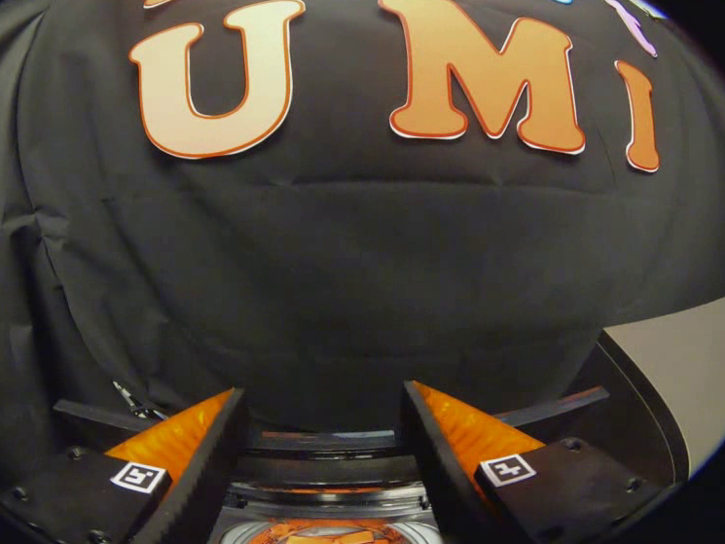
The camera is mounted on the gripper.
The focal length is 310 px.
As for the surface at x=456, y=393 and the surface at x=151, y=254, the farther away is the surface at x=456, y=393.
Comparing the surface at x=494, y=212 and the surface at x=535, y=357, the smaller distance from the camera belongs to the surface at x=494, y=212.
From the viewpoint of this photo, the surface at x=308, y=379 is 69.5 cm away.
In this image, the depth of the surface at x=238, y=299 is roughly 58.9 cm.
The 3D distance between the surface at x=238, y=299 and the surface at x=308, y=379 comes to 27.9 cm.
